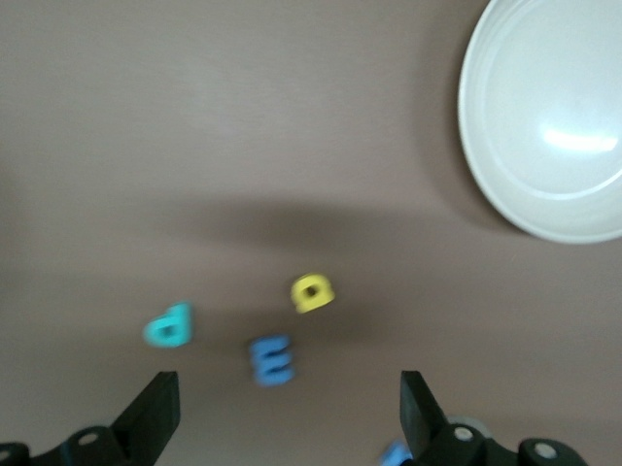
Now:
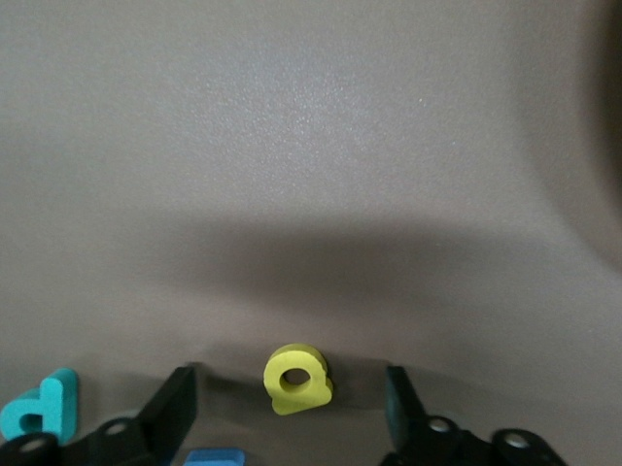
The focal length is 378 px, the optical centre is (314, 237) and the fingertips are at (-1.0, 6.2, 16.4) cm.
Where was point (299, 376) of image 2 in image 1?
[313, 289]
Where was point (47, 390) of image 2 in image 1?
[175, 313]
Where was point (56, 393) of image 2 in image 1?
[181, 314]
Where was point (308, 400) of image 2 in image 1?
[319, 302]
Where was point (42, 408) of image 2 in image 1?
[172, 322]
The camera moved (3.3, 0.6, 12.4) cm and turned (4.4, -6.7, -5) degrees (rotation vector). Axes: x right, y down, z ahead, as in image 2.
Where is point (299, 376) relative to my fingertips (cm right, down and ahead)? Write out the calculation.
In image 1: (313, 289)
Lens distortion: small
Without the rotation = (313, 289) rotated by (-4.4, 6.7, 5) degrees = (352, 321)
Disparity in y = 321 - 376 = -55 px
Pixels from centre = 321 - 237 = 84 px
Depth = (focal length * move down - pixels from centre * move ahead) / disparity = (378 * 0.6 - 84 * 12.4) / (-55) = (226.8 - 1041.6) / (-55) = -814.8 / (-55) = 14.8 cm
Right of the camera = (x - centre x) * depth / focal length = (299 - 314) * 14.8 / 378 = -0.6 cm
Down from the camera = (y - centre y) * depth / focal length = (376 - 237) * 14.8 / 378 = 5.4 cm
From the fingertips = (right, down, depth) - fingertips = (-0.6, 5.4, 14.8) - (-1.0, 6.2, 16.4) = (0.4, -0.8, -1.6) cm
If I closed now, would that point be between the fingertips? yes
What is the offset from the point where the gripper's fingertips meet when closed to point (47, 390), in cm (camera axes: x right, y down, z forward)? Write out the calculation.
In image 1: (175, 313)
Lens distortion: small
Without the rotation = (175, 313) rotated by (-4.4, 6.7, 5) degrees = (214, 330)
Disparity in x = 214 - 47 = 167 px
Pixels from centre = 214 - 314 = -100 px
Depth = (focal length * move right - pixels from centre * move ahead) / disparity = (378 * 3.3 - (-100) * 12.4) / 167 = (1247.4 - (-1240)) / 167 = 2487.4 / 167 = 14.9 cm
Right of the camera ≈ -10.7 cm
Down from the camera ≈ 6.1 cm
From the fingertips = (right, down, depth) - fingertips = (-10.7, 6.1, 14.9) - (-1.0, 6.2, 16.4) = (-9.7, -0.1, -1.5) cm
If I closed now, would that point be between the fingertips? no
